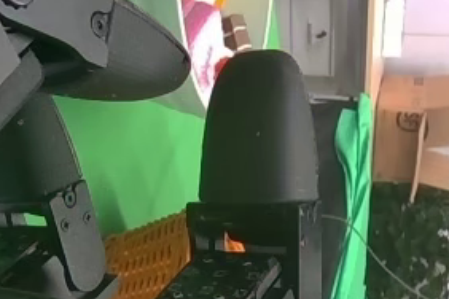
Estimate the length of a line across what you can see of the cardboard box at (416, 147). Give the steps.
Physical size ≈ 51.9 cm
Endpoints: (414, 196), (421, 77)
Size in pixels = sqrt((421 - 414)^2 + (196 - 77)^2) = 119 px
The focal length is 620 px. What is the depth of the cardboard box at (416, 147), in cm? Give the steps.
Distance = focal length * physical size / size in pixels = 620 * 51.9 / 119 = 270.4 cm
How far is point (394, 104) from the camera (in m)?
2.608
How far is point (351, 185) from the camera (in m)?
1.287
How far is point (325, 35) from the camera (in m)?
2.447
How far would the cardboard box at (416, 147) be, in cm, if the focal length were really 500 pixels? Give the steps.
Distance = focal length * physical size / size in pixels = 500 * 51.9 / 119 = 218.1 cm
